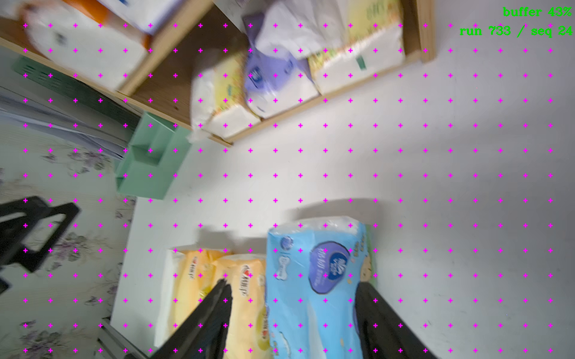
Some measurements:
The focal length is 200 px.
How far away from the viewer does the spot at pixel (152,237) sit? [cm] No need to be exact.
47 cm

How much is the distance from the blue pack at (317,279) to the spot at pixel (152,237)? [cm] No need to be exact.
45 cm

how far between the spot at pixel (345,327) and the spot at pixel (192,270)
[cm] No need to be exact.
20 cm

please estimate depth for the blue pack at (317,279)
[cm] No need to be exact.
18 cm

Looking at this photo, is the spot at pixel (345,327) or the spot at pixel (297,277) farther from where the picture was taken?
the spot at pixel (297,277)

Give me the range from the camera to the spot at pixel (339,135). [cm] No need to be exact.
25 cm

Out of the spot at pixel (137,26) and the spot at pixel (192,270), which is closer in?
the spot at pixel (137,26)

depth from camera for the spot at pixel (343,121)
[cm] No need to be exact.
25 cm

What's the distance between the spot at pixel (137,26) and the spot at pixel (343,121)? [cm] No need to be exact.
22 cm

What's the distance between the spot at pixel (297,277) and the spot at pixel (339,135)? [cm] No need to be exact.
16 cm

